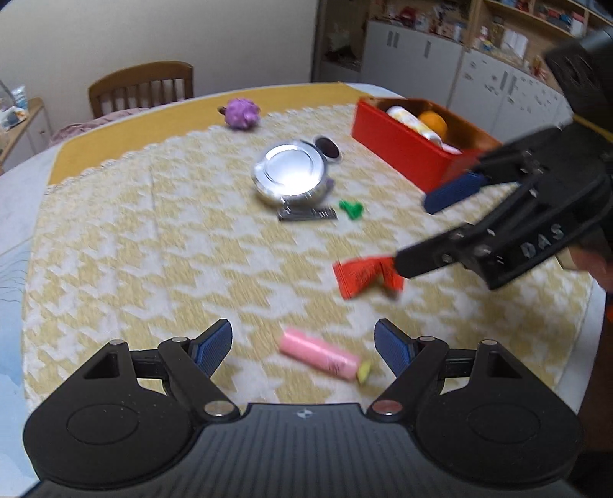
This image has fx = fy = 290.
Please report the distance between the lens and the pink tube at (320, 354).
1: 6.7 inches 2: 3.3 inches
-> 1
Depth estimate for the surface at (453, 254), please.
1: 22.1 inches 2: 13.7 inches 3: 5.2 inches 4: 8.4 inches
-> 3
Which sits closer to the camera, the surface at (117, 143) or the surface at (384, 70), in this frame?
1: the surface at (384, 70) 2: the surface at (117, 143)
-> 2
